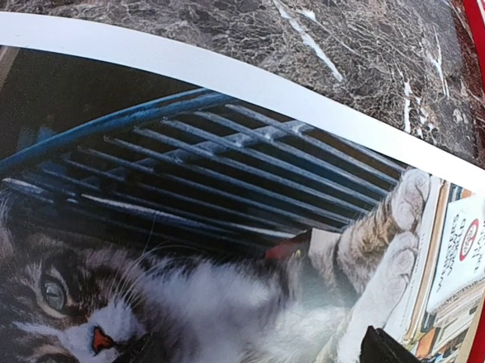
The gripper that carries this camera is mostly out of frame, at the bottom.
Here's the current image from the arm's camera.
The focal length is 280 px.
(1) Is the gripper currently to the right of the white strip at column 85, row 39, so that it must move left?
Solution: yes
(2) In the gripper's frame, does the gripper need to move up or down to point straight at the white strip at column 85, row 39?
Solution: up
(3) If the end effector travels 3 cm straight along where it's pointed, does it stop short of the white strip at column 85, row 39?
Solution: yes
